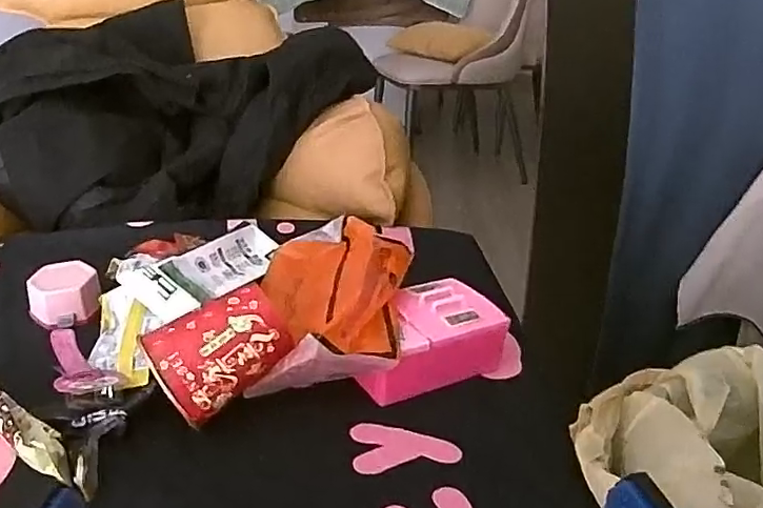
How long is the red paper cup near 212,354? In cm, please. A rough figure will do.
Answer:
8
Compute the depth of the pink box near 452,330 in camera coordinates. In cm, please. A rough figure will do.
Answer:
45
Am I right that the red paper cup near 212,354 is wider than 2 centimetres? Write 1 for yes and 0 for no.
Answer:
1
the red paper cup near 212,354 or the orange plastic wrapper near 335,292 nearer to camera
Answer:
red paper cup
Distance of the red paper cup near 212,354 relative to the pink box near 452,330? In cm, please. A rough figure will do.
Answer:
17
